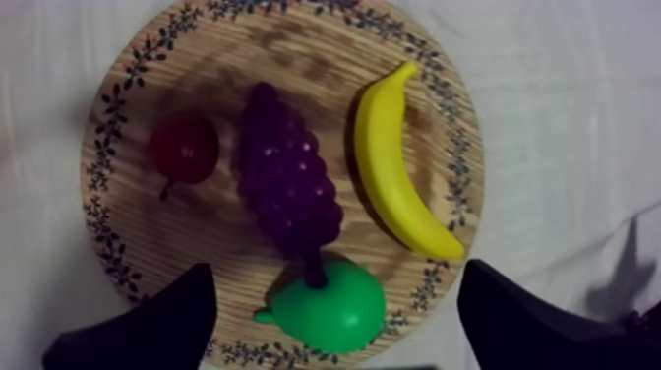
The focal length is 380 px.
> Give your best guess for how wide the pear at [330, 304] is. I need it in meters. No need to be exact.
0.07
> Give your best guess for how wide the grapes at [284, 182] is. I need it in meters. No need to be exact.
0.06
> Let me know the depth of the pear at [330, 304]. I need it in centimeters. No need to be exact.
24
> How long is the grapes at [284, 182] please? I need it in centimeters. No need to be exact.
14
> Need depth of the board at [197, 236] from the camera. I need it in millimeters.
277
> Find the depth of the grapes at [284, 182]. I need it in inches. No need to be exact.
9
